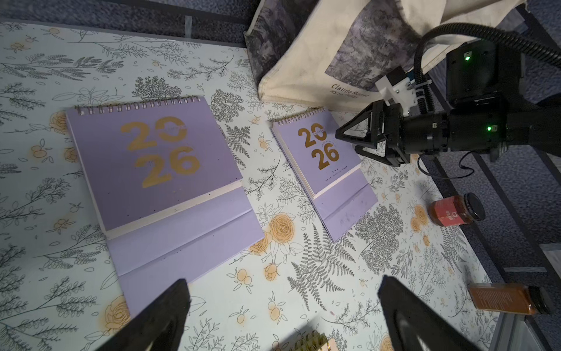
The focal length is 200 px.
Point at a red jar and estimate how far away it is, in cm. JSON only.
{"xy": [452, 211], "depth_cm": 43.1}
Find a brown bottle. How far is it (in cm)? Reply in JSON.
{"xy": [501, 299], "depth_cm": 39.5}
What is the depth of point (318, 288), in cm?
28.3
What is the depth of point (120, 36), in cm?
28.7
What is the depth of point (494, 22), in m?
0.30
